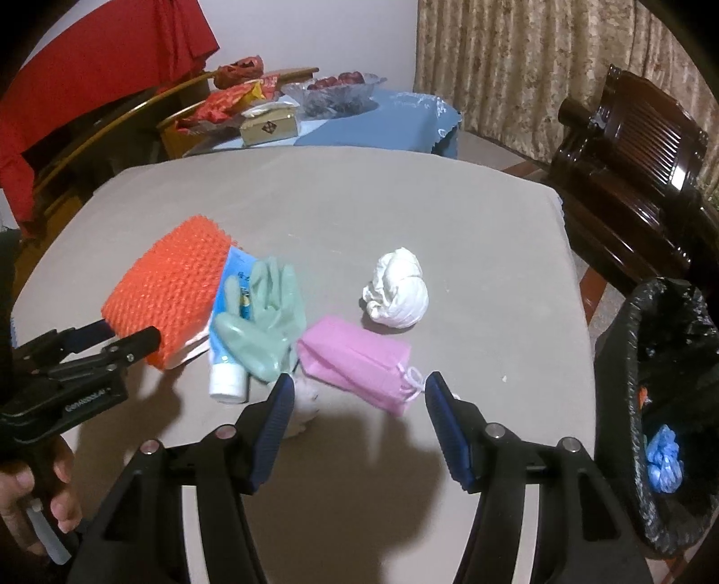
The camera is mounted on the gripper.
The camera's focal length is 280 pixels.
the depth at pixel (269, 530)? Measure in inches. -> 5.0 inches
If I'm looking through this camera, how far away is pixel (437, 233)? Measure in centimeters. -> 27.1 centimeters
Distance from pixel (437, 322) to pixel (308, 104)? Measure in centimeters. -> 60.2 centimeters
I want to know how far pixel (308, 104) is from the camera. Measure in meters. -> 0.515 meters
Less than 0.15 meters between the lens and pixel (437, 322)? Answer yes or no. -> No
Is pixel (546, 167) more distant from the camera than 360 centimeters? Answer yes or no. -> No
